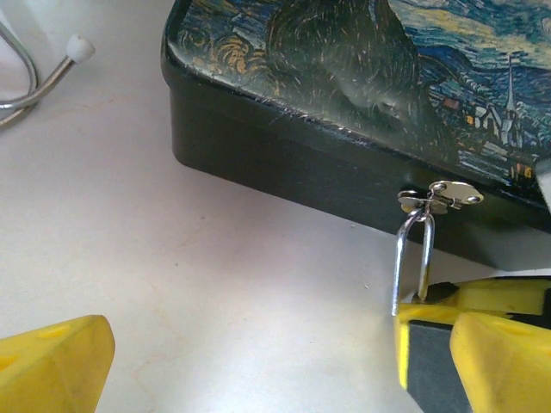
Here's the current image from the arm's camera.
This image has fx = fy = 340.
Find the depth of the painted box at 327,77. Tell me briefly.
122 mm from the camera.

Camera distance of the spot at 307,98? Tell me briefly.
Estimated at 117 mm.

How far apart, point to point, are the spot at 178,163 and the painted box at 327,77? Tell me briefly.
Close to 99 mm.

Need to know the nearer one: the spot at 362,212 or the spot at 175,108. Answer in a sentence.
The spot at 175,108 is closest.

